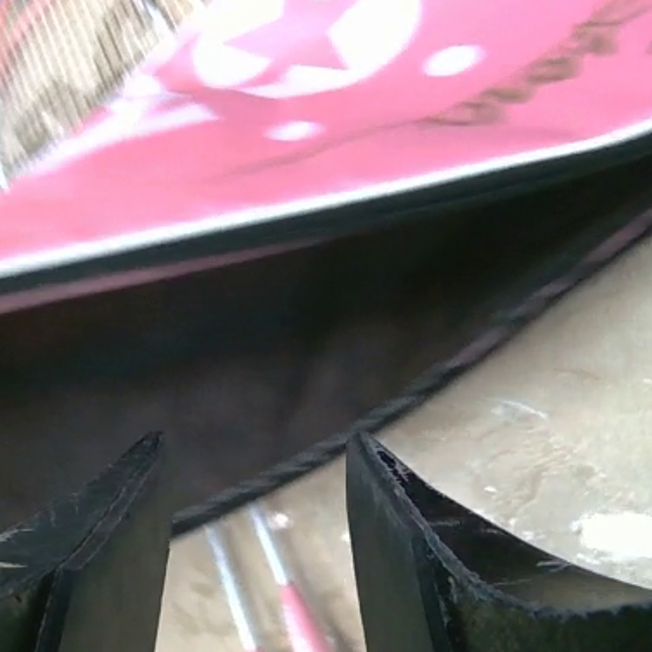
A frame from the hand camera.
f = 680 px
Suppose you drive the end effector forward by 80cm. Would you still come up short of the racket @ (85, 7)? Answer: Nope.
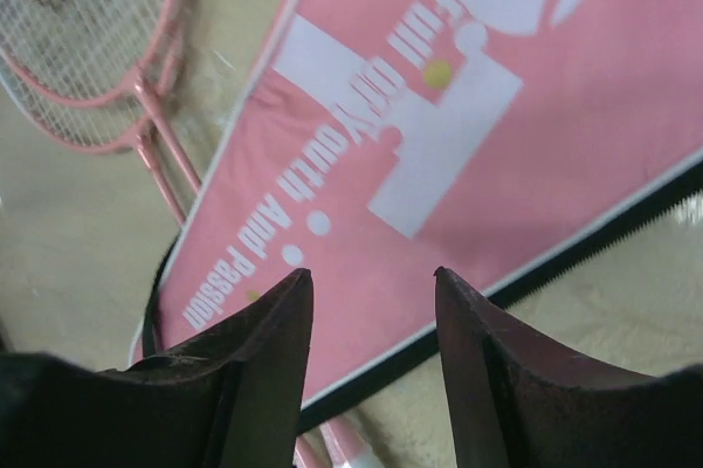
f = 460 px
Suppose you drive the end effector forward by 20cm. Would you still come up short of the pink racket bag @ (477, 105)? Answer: Nope.
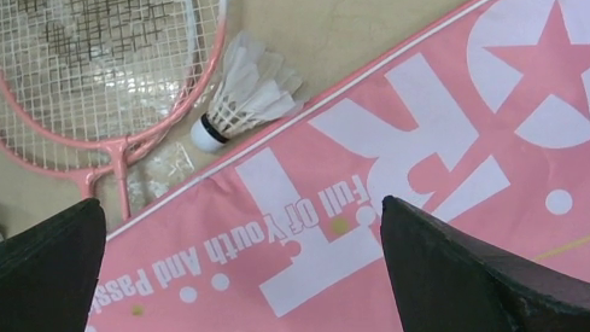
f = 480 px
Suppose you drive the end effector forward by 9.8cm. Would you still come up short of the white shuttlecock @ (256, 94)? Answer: Yep.
